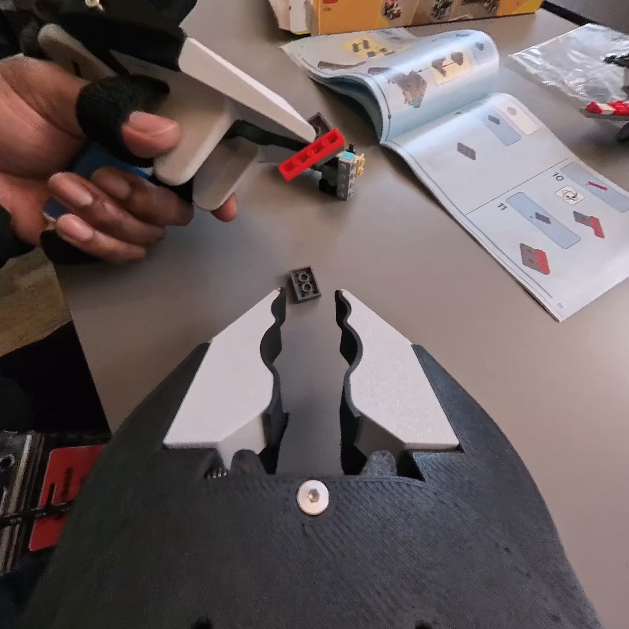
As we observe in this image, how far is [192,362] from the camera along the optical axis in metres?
0.085

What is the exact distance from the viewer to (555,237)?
0.194 m

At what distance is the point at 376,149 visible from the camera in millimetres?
235

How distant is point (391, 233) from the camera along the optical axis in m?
0.200

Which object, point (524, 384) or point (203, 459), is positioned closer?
point (203, 459)

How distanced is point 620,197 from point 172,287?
345 millimetres

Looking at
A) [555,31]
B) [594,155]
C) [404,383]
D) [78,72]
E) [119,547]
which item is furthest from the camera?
[555,31]

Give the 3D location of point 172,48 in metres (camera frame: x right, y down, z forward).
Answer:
(-0.060, -0.112, 0.112)

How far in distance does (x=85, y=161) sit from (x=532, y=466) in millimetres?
291

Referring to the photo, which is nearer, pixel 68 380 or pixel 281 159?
pixel 281 159

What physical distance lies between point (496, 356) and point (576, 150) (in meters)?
0.210

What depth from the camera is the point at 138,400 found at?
6.22 inches

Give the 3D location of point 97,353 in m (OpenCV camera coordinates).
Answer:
(-0.139, 0.025, 0.169)

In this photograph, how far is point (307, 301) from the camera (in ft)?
0.592

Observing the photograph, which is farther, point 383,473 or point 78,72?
point 78,72

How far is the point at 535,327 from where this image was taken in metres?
0.170

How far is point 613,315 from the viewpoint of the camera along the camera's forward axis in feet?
0.561

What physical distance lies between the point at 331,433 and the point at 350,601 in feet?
0.370

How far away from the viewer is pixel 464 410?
7.3cm

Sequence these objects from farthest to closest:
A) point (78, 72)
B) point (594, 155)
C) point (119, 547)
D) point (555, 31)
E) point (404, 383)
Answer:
point (555, 31) → point (594, 155) → point (78, 72) → point (404, 383) → point (119, 547)

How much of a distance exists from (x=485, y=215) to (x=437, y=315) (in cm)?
9.5

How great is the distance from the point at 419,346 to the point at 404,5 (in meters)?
0.409

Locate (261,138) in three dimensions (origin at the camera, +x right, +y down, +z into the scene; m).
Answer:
(-0.029, -0.096, 0.144)
